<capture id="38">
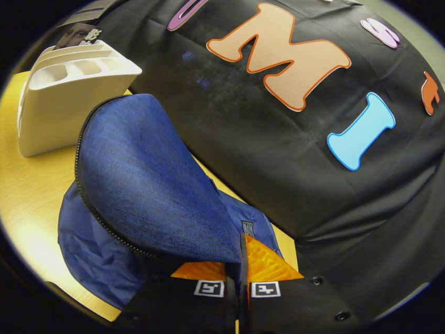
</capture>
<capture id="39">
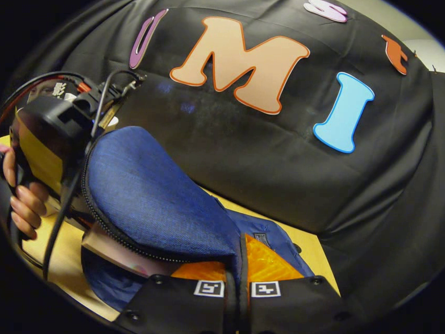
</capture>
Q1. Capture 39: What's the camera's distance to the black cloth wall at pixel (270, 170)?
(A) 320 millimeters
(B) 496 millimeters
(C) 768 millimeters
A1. B

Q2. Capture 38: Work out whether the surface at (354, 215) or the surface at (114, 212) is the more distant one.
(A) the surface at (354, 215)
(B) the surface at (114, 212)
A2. A

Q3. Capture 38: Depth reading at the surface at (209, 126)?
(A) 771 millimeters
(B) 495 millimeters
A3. B

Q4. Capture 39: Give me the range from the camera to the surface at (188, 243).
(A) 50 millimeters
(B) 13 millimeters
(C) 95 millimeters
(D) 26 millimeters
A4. C

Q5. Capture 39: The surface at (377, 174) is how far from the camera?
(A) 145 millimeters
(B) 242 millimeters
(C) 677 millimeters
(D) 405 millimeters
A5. D

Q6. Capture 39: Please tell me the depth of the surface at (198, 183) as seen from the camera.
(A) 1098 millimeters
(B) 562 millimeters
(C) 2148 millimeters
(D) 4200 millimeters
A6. B

